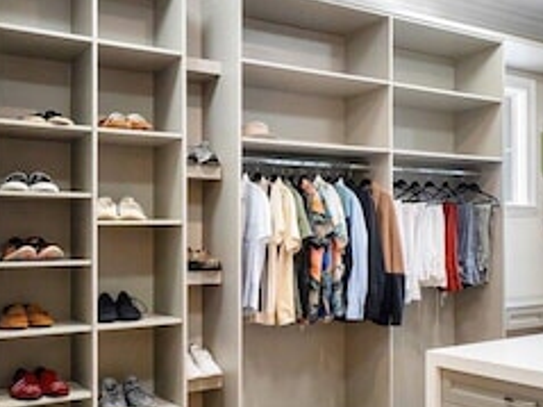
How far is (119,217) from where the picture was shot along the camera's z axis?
306cm

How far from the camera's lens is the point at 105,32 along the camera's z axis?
11.5 feet

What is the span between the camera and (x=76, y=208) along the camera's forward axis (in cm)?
313

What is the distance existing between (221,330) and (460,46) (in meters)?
2.32

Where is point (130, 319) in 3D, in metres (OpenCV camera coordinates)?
(-0.60, 0.52, 3.06)

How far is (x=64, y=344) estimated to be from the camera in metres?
3.18

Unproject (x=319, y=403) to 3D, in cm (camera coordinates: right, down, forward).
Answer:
(28, 116, 385)

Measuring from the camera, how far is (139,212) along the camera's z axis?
314 cm

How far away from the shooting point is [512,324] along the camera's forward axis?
4187mm

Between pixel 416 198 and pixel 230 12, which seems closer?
pixel 230 12

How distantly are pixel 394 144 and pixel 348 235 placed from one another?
0.92 meters

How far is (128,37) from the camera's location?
3.53 meters

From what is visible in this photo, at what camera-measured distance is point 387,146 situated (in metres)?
3.69

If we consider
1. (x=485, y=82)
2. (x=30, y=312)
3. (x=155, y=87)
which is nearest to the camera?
(x=30, y=312)

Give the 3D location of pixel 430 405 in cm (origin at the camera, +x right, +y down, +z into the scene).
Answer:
(58, 74, 239)

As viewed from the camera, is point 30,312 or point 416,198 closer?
point 30,312

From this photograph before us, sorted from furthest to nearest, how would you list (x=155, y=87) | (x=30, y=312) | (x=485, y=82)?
(x=485, y=82), (x=155, y=87), (x=30, y=312)

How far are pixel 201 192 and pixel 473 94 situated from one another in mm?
1817

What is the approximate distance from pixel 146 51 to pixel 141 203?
0.73 m

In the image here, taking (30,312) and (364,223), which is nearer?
(30,312)

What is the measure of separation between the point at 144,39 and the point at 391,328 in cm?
200

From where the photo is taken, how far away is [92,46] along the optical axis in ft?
9.80

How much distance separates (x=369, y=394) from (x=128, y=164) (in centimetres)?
179
